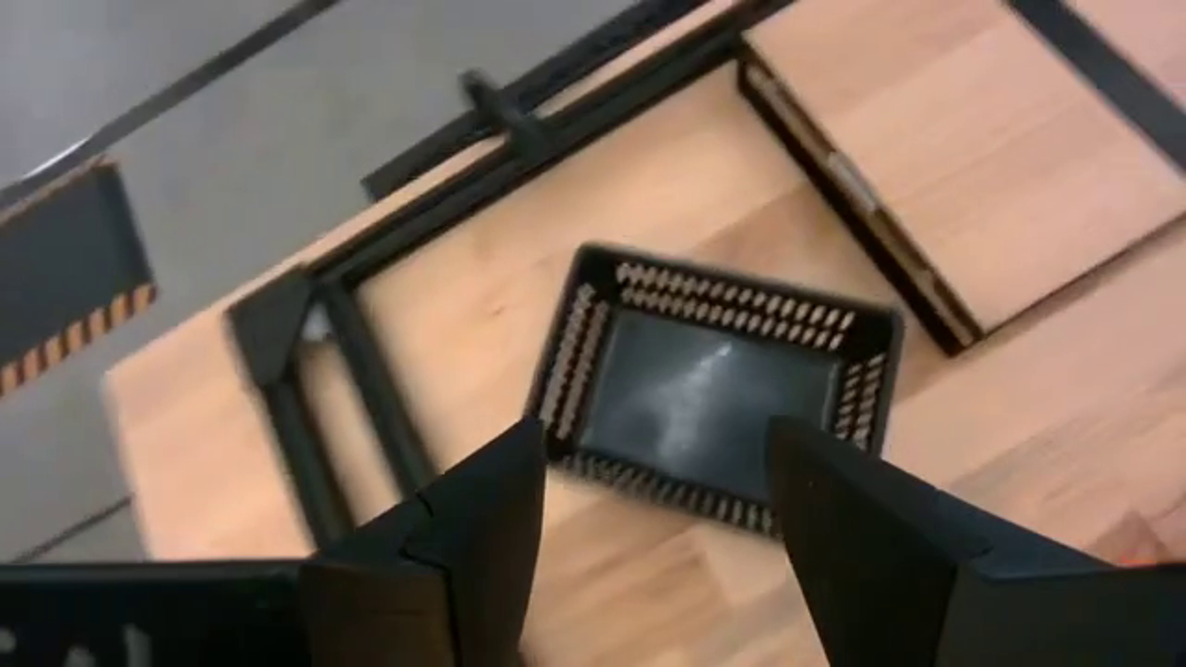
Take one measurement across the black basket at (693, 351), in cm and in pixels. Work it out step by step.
Real span ~ 15.6 cm
Edge pixels: (546, 354), (882, 435)
Span in pixels = sqrt((882 - 546)**2 + (435 - 354)**2) = 346 px
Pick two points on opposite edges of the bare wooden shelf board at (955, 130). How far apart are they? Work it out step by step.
Real span ~ 12.5 cm
Edge pixels: (852, 211), (1059, 51)
Span in pixels = sqrt((1059 - 852)**2 + (211 - 51)**2) = 262 px
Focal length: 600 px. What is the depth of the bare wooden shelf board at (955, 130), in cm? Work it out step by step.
Distance from the camera = focal length * real span / span in pixels = 600 * 12.5 / 262 = 28.6 cm
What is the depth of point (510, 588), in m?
0.081
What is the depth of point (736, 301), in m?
0.299
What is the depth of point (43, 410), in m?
1.459
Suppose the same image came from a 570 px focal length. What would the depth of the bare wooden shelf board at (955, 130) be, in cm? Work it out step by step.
Distance from the camera = focal length * real span / span in pixels = 570 * 12.5 / 262 = 27.2 cm
